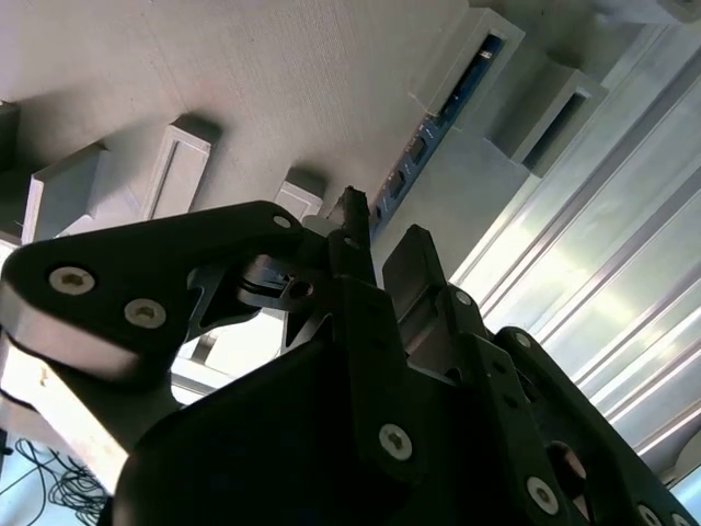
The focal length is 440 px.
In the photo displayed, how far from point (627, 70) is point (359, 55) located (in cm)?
10.3

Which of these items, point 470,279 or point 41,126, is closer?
point 41,126

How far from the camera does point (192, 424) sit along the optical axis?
61mm

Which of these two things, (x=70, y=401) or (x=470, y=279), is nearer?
(x=70, y=401)

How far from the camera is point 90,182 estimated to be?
17.7 centimetres

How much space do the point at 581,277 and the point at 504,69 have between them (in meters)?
0.112

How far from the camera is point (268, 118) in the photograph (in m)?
0.169

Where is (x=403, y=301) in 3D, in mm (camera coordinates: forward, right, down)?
(141, 18, 14)

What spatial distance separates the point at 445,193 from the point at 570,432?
0.110 meters

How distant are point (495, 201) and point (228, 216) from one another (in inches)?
4.91

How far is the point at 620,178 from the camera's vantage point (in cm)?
18.8

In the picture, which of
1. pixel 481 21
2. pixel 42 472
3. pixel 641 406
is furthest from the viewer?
pixel 42 472

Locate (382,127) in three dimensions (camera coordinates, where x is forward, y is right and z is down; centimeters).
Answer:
(17.1, 1.3, -5.2)

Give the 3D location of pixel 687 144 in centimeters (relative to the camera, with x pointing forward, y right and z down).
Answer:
(18.0, 14.2, -4.9)

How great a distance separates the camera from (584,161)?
184 millimetres

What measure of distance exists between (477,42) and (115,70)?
129 millimetres

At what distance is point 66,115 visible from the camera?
169 millimetres

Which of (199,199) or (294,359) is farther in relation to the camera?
(199,199)

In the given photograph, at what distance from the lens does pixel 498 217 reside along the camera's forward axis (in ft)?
0.649

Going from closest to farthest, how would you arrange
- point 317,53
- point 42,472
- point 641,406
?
point 317,53
point 641,406
point 42,472

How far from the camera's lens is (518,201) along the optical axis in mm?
194

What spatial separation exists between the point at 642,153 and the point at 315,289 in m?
0.160

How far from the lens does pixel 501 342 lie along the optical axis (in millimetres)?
122
